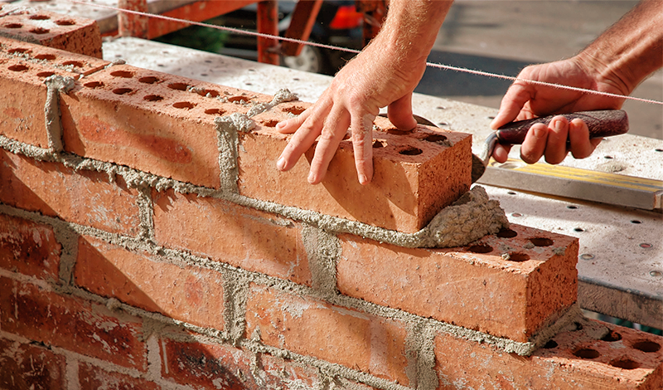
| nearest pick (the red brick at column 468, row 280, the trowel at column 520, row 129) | The red brick. |
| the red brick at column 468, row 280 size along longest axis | 20.8 cm. |
